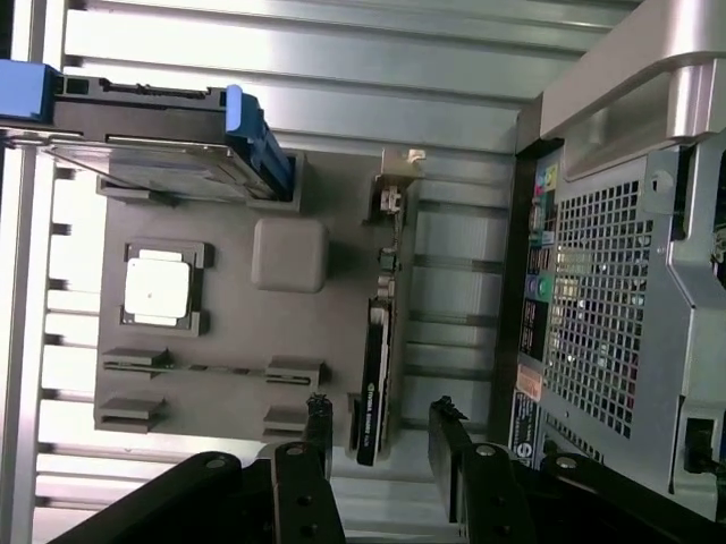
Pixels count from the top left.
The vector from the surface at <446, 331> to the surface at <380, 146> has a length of 5.5 inches.
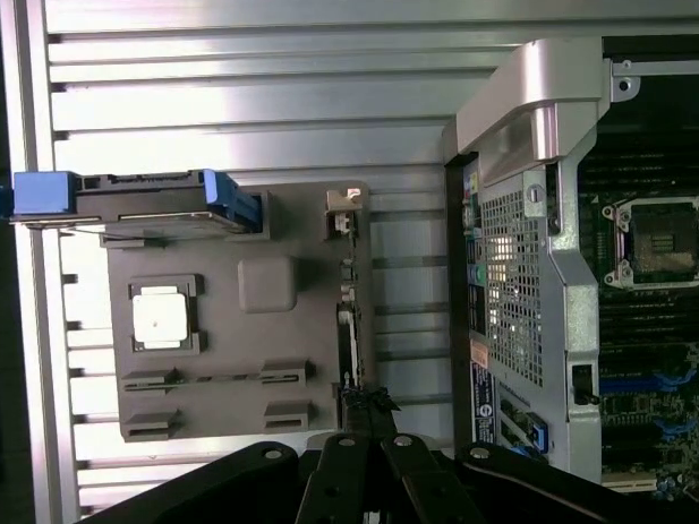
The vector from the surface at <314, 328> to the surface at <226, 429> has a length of 4.4 inches.
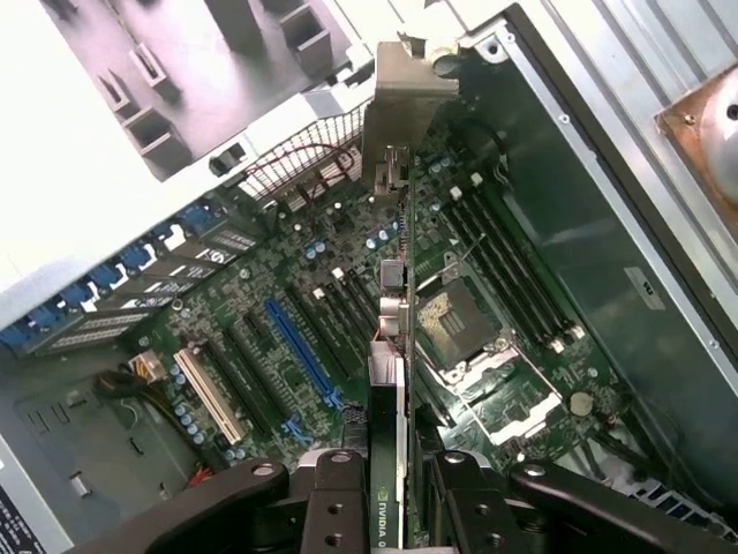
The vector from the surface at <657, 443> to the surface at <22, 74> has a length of 25.0 inches.
